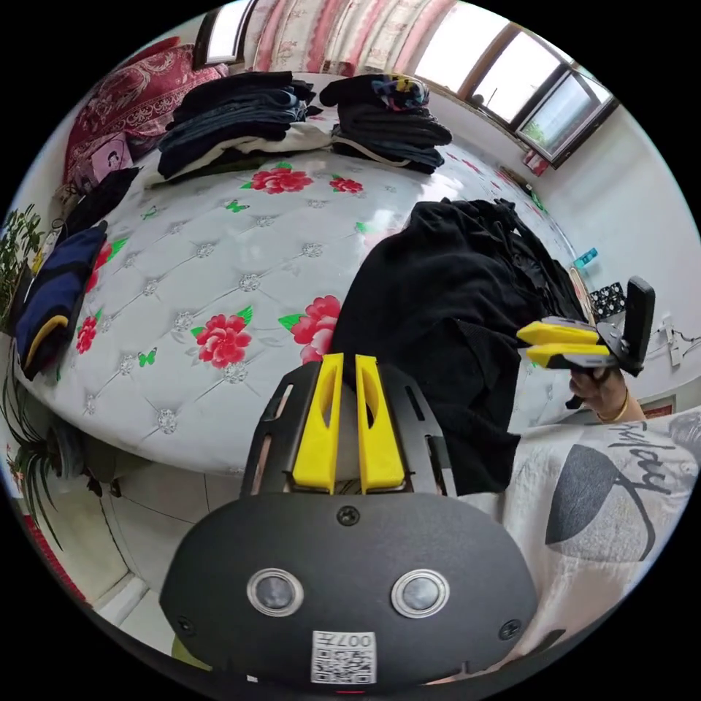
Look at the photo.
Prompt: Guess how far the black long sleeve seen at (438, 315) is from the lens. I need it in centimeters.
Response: Approx. 31 cm

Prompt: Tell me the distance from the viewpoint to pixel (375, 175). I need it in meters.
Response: Approx. 0.43 m

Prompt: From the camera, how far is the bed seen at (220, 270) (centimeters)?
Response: Approx. 26 cm

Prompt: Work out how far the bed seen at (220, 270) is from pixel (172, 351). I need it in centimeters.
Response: Approx. 14 cm

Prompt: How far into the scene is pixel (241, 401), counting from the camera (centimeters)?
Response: Approx. 22 cm

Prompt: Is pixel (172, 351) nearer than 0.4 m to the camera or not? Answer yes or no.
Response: Yes

